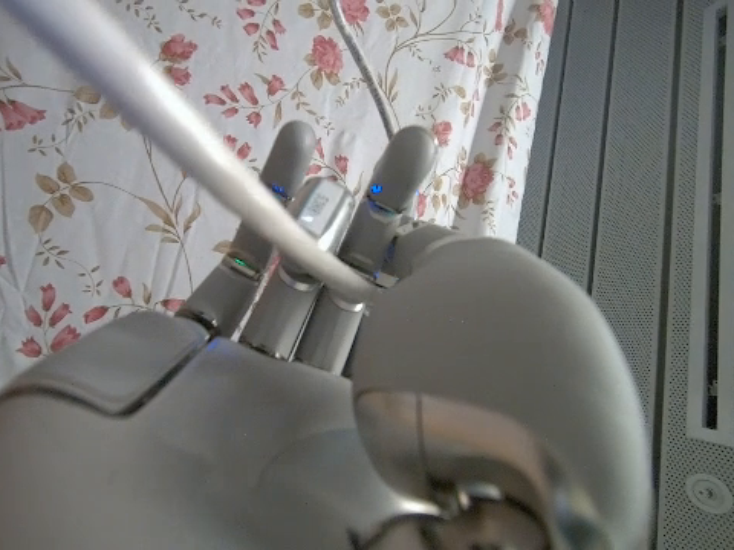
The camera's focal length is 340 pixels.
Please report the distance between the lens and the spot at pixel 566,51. Roughly 1.696 meters.
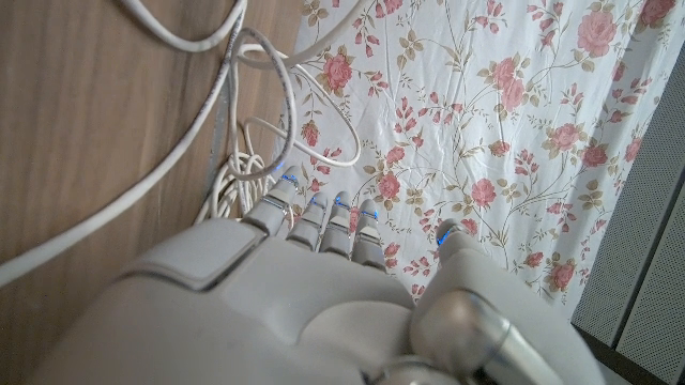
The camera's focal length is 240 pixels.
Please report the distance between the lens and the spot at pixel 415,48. Roughly 0.485 meters.
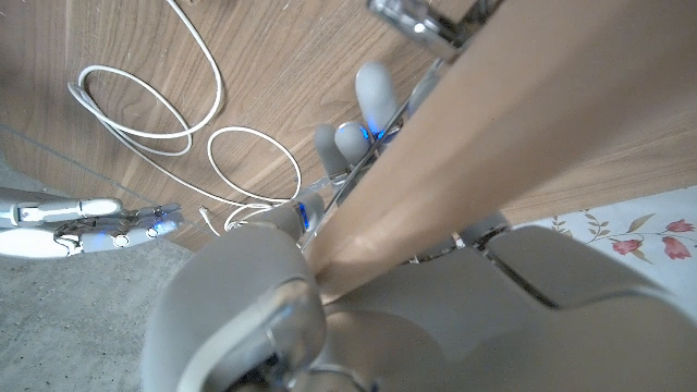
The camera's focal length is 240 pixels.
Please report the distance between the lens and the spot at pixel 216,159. Roughly 0.438 meters.
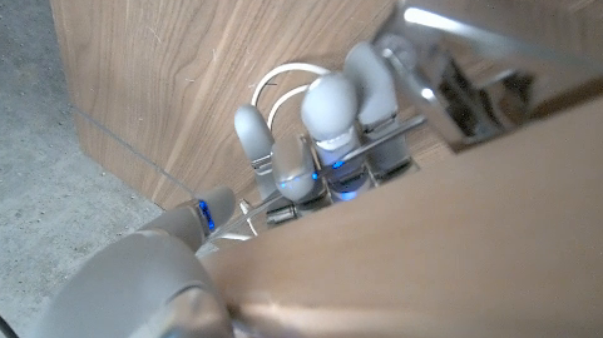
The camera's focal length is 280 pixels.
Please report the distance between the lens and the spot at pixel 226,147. Roughly 0.425 meters.
